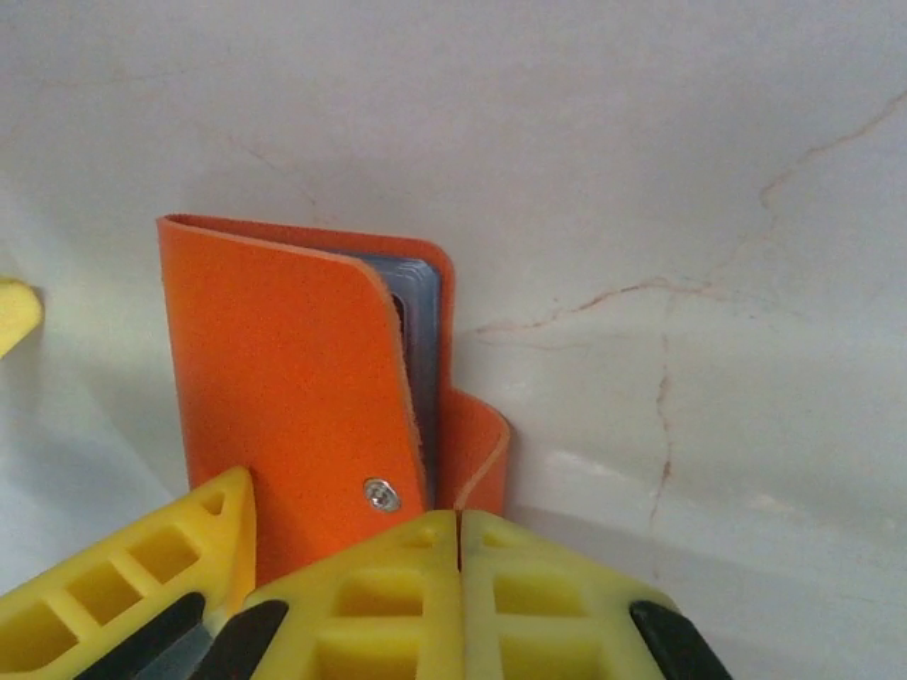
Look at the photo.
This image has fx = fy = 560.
Need the left-right offset of the orange card holder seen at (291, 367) wrt the fingertips. Give it in mm. Use signs: + is right.
-33
How far off is the orange card holder from whoever took this picture in mm?
111
Give the up/down error between the gripper's forward axis and the orange card holder, measured in the wrist camera view. Give it in mm. Positive means down.
-17
